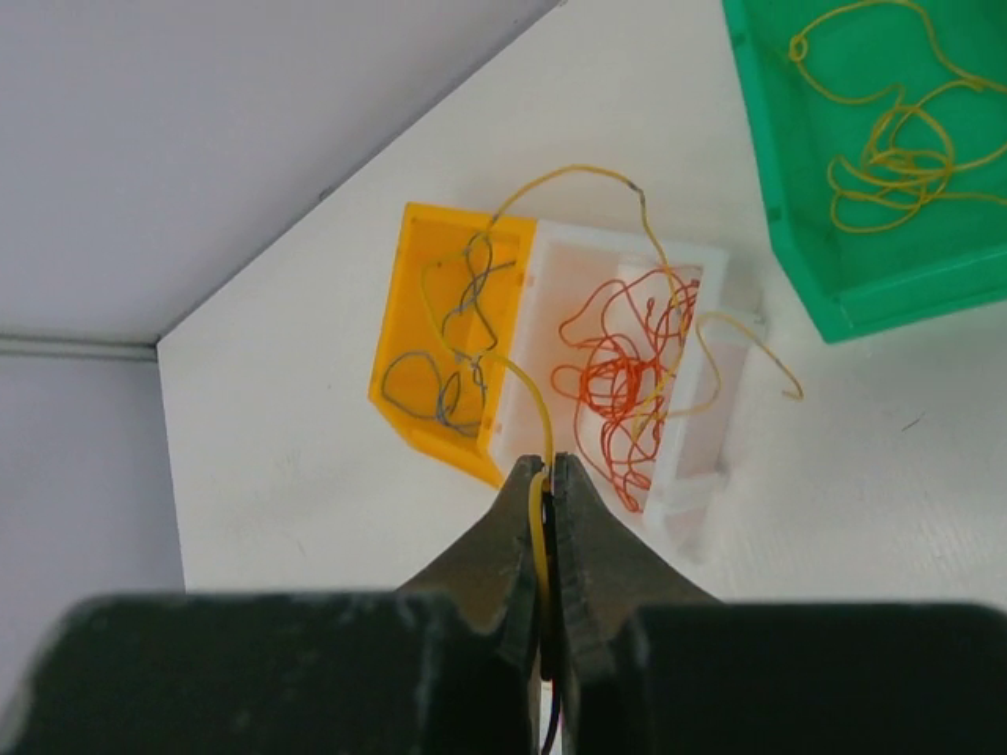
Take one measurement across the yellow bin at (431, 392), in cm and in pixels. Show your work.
True size ≈ 17.6 cm
Edge pixels: (435, 456), (465, 211)
Size in pixels = √((465 - 435)² + (456 - 211)²) = 247 px
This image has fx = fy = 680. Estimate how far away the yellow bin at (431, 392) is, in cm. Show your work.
Distance = focal length × true size / size in pixels = 680 × 17.6 / 247 = 48.5 cm
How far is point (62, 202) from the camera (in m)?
0.61
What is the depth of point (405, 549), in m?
0.57
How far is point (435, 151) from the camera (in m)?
0.57
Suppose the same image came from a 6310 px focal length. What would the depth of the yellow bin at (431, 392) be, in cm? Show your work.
Distance = focal length × true size / size in pixels = 6310 × 17.6 / 247 = 449.6 cm
